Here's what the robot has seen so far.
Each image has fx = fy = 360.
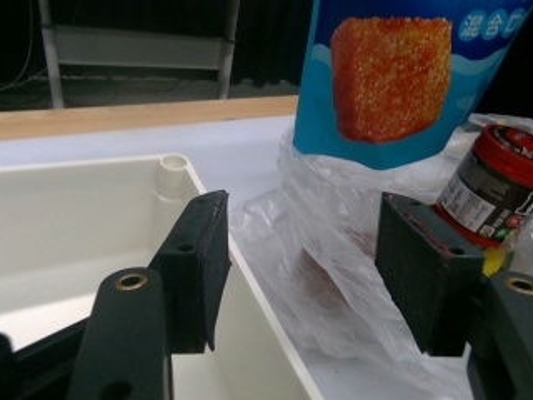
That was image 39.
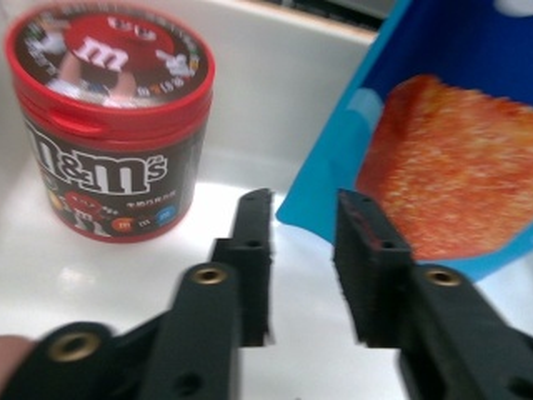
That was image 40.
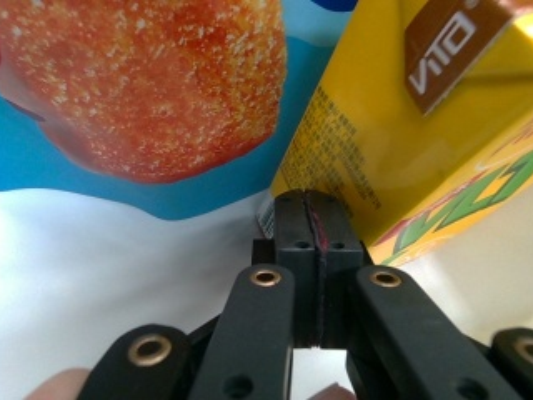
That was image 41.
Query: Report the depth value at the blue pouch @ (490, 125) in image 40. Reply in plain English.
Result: It's 11.0 cm away.
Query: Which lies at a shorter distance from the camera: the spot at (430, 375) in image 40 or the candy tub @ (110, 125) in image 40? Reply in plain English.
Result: The spot at (430, 375) in image 40 is closer.
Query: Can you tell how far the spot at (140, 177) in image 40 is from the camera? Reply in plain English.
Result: Its depth is about 12.6 cm.
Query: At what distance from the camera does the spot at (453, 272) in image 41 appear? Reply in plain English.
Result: Roughly 14.8 cm from the viewpoint.
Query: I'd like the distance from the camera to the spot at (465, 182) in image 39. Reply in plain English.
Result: It's roughly 26.8 cm from the lens.
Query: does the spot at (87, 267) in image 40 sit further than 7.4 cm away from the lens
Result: Yes.
